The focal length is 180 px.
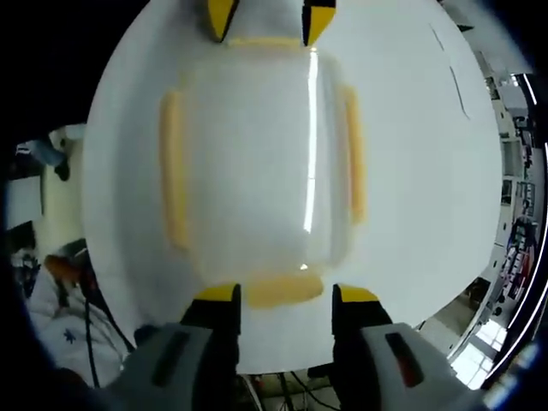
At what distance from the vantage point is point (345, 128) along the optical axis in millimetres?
138

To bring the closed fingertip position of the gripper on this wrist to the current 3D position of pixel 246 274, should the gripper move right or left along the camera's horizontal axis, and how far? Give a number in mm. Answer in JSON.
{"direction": "left", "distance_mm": 42}

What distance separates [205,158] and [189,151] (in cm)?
1.4

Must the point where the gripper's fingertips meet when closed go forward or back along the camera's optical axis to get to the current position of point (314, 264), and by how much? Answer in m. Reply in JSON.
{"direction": "forward", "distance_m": 0.024}

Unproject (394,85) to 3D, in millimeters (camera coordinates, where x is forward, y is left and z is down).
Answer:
(141, -127, -141)

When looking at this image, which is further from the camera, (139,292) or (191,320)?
(139,292)

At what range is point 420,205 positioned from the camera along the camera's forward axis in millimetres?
171

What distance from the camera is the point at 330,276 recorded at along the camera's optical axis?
158 millimetres

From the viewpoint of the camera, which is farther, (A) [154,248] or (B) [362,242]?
(B) [362,242]

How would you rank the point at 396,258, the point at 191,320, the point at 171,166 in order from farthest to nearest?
the point at 396,258
the point at 171,166
the point at 191,320

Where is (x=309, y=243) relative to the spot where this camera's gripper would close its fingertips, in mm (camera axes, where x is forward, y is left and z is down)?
(20, -10, -26)

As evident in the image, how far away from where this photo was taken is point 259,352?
16.0cm

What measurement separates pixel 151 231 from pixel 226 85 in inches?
5.24

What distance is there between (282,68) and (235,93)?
0.154 feet

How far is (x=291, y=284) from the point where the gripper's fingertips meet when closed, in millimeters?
27

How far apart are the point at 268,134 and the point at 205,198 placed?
67 mm

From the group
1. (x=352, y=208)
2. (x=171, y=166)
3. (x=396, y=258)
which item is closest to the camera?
(x=171, y=166)

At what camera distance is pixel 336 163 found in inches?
5.55

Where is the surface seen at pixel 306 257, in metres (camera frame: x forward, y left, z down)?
(0.149, -0.019, 0.042)

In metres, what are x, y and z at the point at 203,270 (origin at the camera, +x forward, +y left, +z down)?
(0.133, 0.066, 0.051)

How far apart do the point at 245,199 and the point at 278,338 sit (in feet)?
0.504

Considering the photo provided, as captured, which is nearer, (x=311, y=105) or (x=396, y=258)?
(x=311, y=105)

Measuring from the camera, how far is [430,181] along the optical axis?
171 mm

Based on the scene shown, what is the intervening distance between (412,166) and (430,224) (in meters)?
0.089

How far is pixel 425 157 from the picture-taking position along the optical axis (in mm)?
164

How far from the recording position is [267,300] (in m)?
0.149

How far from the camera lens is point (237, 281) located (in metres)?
0.140
